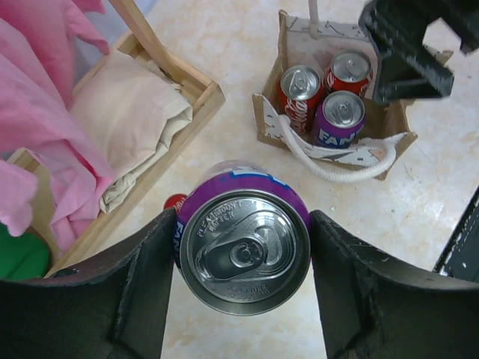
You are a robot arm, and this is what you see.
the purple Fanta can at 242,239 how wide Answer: A gripper closing on the purple Fanta can at 242,239 needs an opening of about 6 centimetres.
